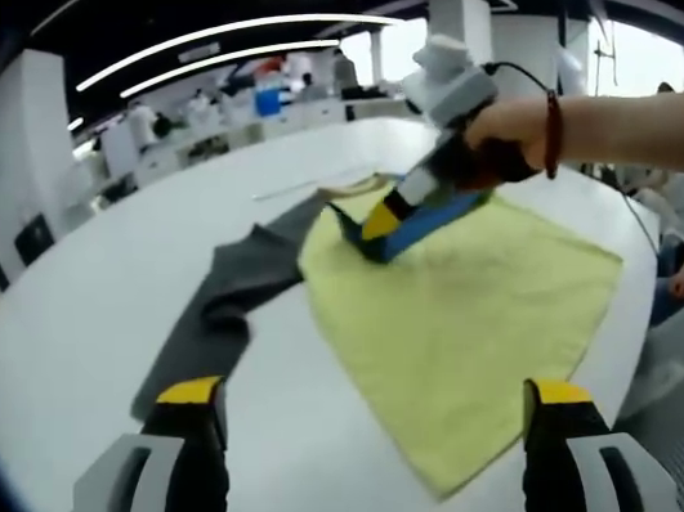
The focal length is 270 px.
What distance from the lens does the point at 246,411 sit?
170 millimetres

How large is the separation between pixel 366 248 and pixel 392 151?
0.452 meters

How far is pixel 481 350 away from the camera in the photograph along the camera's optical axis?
183mm

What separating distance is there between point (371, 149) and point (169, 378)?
0.660m

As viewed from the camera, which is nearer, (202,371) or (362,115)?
(202,371)

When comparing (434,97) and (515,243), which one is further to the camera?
(515,243)

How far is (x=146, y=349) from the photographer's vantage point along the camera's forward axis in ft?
0.733

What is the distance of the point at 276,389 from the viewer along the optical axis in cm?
18.4

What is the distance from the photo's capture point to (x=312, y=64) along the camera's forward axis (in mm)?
4845

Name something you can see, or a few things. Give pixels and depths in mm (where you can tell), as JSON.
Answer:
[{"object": "yellow shirt", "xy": [465, 300], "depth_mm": 228}, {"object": "blue sleeve", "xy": [437, 210]}, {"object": "white table", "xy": [92, 261]}]

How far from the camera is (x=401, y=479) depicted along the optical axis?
0.119 meters

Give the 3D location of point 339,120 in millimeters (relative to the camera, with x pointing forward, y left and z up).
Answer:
(2372, 50, 1284)

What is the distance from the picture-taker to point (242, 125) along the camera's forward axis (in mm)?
2008

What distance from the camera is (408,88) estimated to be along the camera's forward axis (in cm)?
18.9

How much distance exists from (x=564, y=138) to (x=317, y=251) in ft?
0.887

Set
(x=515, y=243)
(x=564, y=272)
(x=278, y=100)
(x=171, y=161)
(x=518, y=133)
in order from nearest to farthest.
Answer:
(x=518, y=133) → (x=564, y=272) → (x=515, y=243) → (x=171, y=161) → (x=278, y=100)

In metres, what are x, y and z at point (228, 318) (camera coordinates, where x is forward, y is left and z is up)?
(0.236, 0.107, -0.057)

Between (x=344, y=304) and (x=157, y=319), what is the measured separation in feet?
0.718
